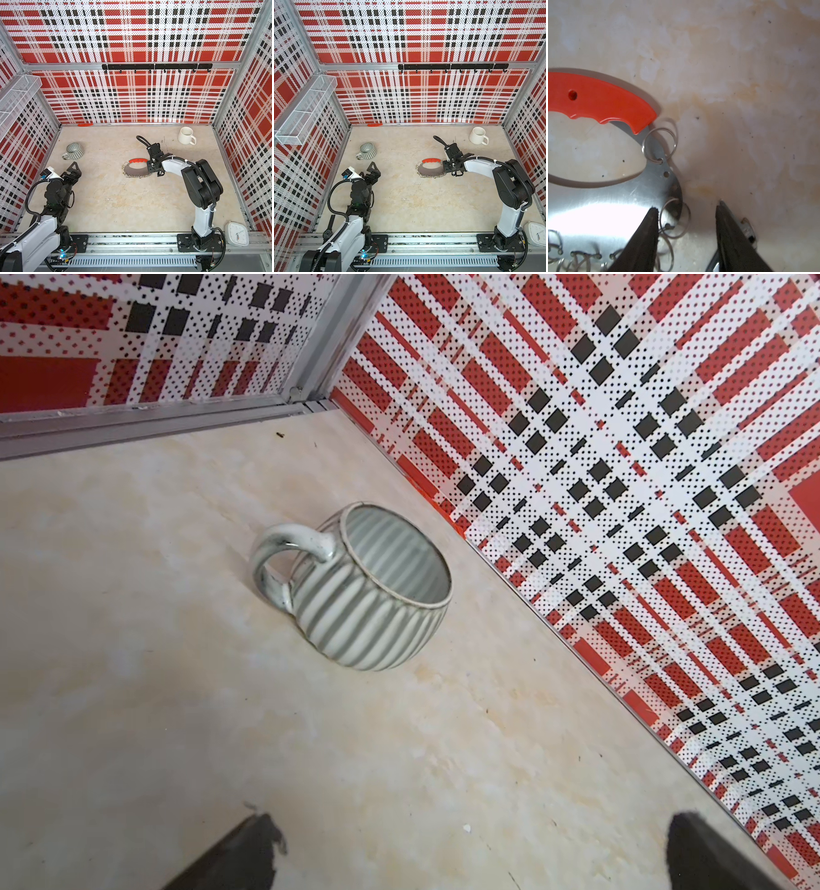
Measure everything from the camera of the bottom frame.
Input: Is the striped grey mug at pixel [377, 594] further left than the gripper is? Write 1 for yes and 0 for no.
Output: 1
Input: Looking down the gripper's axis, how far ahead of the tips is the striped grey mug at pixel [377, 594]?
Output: The striped grey mug at pixel [377, 594]: 0.152 m.
